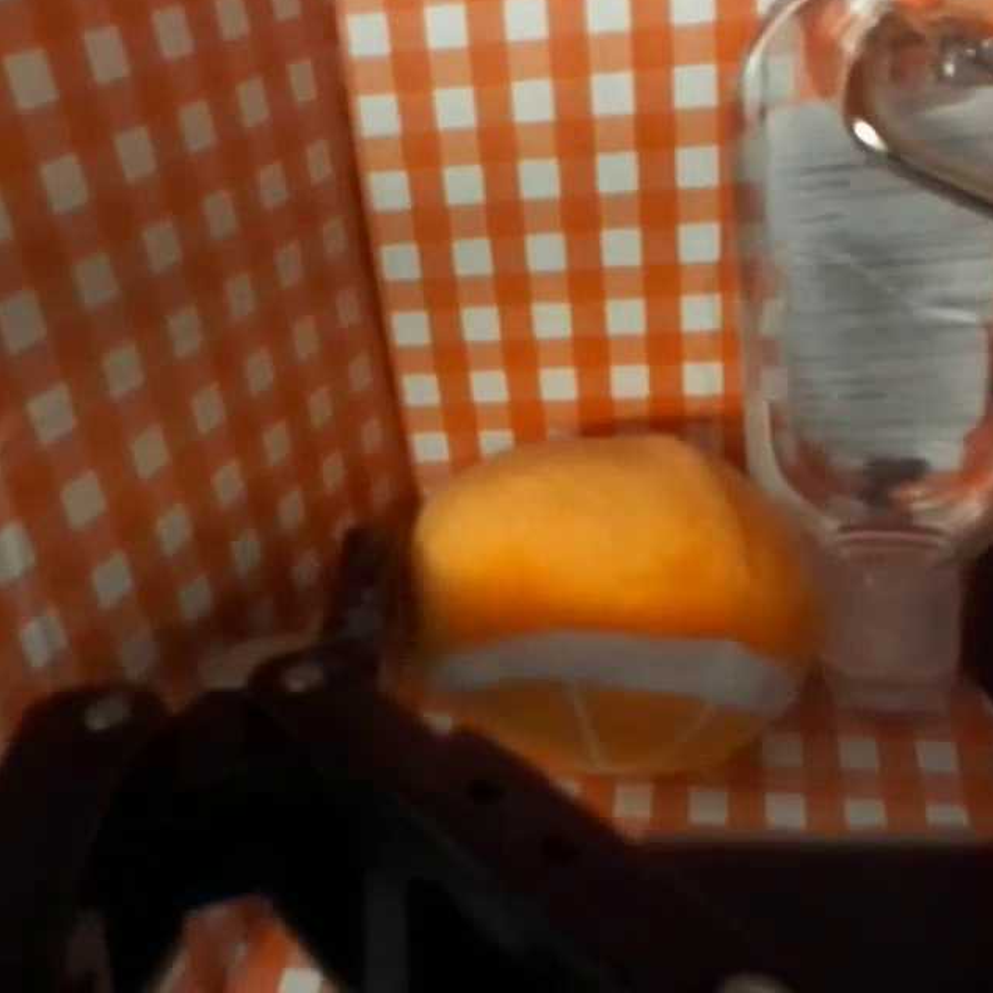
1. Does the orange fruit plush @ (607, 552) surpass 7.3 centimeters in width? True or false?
False
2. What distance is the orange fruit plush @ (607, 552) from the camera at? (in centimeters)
15.0 centimeters
